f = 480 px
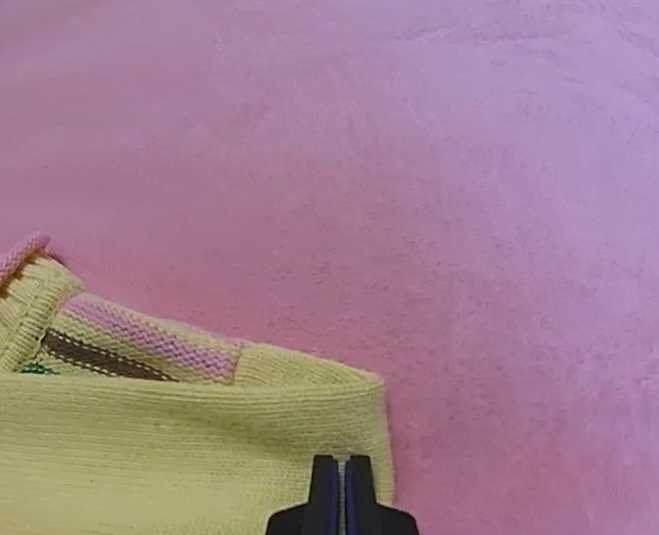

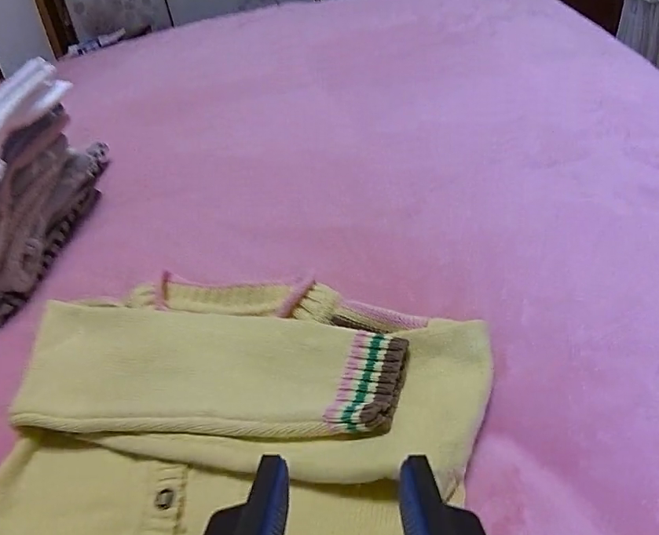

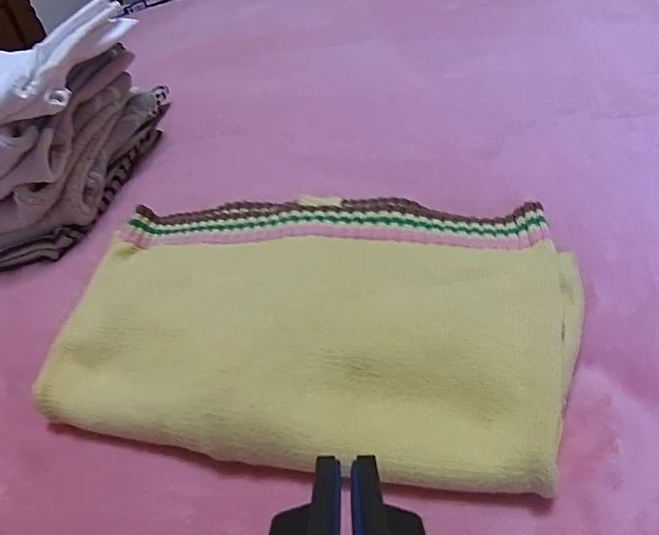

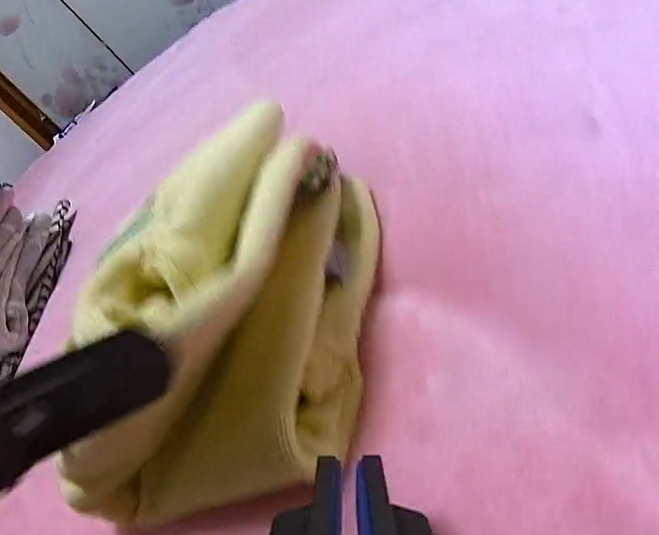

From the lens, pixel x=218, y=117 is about four hundred eighty-six millimetres away.
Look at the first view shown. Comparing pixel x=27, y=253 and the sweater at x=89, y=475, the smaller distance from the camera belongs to the sweater at x=89, y=475.
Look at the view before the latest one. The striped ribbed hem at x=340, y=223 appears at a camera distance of three hundred twenty-one millimetres.
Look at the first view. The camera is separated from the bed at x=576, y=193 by one hundred sixty-one millimetres.
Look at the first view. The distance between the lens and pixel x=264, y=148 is one hundred eighty-nine millimetres.
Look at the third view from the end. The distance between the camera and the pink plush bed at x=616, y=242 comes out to three hundred thirty-nine millimetres.
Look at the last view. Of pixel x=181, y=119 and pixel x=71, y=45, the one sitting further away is pixel x=71, y=45.
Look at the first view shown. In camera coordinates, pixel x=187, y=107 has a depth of two hundred twenty-two millimetres.
